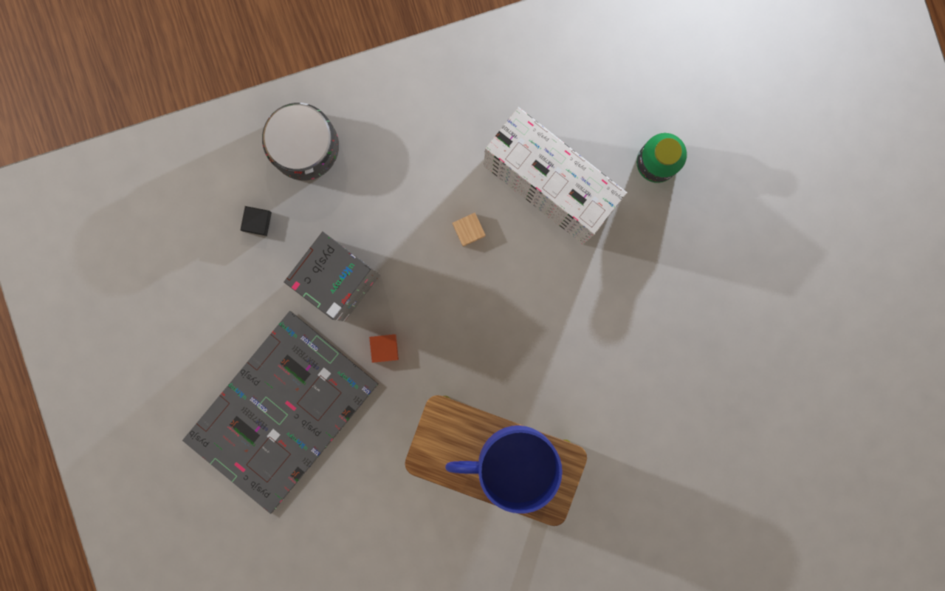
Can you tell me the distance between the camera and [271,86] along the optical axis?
2.437 metres

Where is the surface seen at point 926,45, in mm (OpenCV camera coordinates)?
(553, -304, 2439)

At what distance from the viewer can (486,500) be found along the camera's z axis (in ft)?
7.457

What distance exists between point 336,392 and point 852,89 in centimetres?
72.8

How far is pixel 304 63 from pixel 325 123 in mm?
862

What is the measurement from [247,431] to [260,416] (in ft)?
0.077

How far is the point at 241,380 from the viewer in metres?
2.415

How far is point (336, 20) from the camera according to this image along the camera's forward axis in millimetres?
3169

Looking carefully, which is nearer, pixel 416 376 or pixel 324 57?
pixel 416 376

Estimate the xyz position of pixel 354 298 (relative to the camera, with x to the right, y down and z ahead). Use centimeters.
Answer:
(-13.6, 0.4, 229.4)

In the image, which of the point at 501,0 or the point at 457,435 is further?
the point at 501,0

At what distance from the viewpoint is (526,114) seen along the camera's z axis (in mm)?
2207

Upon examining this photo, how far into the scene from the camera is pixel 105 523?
7.957 ft

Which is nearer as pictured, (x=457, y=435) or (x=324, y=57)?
(x=457, y=435)

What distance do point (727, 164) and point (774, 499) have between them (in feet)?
1.345

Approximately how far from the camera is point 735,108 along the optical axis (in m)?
2.437

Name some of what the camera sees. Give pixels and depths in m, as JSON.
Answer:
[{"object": "jar", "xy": [300, 141], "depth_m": 2.326}, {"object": "box", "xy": [331, 278], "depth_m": 2.214}]

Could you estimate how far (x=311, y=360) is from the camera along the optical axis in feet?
7.926
